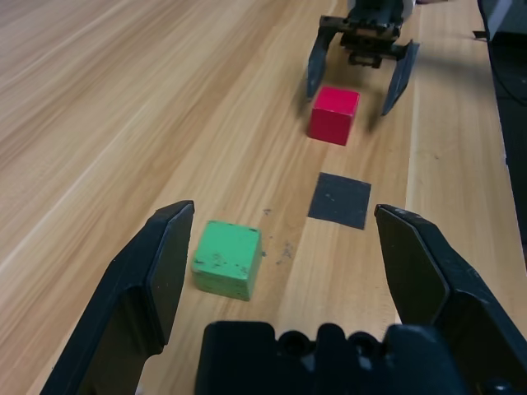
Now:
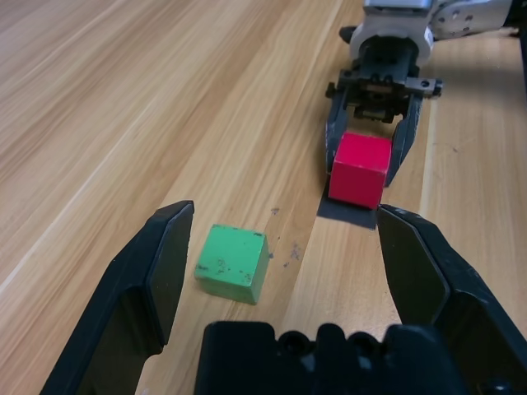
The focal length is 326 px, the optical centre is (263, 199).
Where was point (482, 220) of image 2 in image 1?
[463, 222]
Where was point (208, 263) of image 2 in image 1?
[204, 257]
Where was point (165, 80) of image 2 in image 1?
[157, 85]
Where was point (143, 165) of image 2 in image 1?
[135, 166]
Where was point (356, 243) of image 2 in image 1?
[346, 243]
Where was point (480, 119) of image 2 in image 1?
[459, 130]
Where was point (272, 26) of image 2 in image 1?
[263, 38]
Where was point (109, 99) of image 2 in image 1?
[101, 101]
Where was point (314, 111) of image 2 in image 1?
[304, 118]
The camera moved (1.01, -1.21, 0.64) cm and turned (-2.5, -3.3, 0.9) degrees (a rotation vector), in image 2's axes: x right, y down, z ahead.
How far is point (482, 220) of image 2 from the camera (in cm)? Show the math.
In image 1: (463, 222)
Lens distortion: small
With the camera's turn undone = (463, 222) rotated by (2.5, 3.3, -0.9) degrees = (490, 205)
Disparity in y = 205 - 220 = -15 px
Pixels from centre = 205 - 199 = 6 px
Depth = (focal length · move down - pixels from centre · move ahead) / disparity = (326 · (-1.21) - 6 · 0.64) / (-15) = (-394.46 - 3.84) / (-15) = -398.3 / (-15) = 26.6 cm
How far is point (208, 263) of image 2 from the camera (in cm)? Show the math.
In image 1: (204, 257)
Lens distortion: small
With the camera's turn undone = (204, 257) rotated by (2.5, 3.3, -0.9) degrees = (224, 243)
Disparity in y = 243 - 263 = -20 px
Pixels from centre = 243 - 199 = 44 px
Depth = (focal length · move down - pixels from centre · move ahead) / disparity = (326 · (-1.21) - 44 · 0.64) / (-20) = (-394.46 - 28.16) / (-20) = -422.62 / (-20) = 21.1 cm
